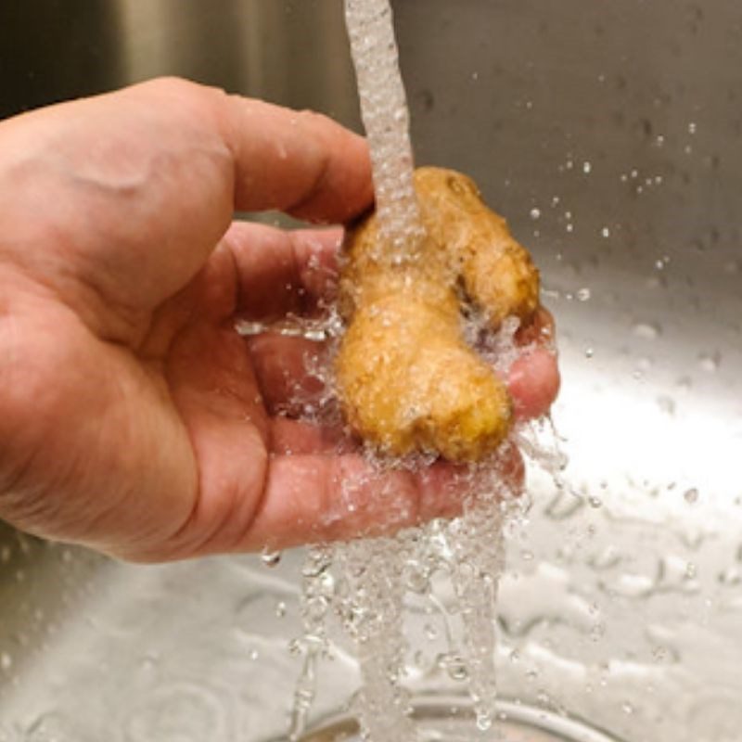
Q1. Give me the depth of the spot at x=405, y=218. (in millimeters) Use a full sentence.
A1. The camera is separated from the spot at x=405, y=218 by 474 mm.

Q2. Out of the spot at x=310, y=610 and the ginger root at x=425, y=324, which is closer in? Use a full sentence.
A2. Of the spot at x=310, y=610 and the ginger root at x=425, y=324, the lower depth value goes to the ginger root at x=425, y=324.

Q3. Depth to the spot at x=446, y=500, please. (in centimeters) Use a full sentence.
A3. Seen from the camera, the spot at x=446, y=500 lies at a depth of 46.5 cm.

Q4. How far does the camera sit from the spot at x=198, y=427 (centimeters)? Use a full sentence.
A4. Looking through the camera, the spot at x=198, y=427 is about 47.0 cm away.

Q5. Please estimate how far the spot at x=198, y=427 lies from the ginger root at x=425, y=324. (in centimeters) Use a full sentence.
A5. The distance from the spot at x=198, y=427 to the ginger root at x=425, y=324 is 5.9 cm.

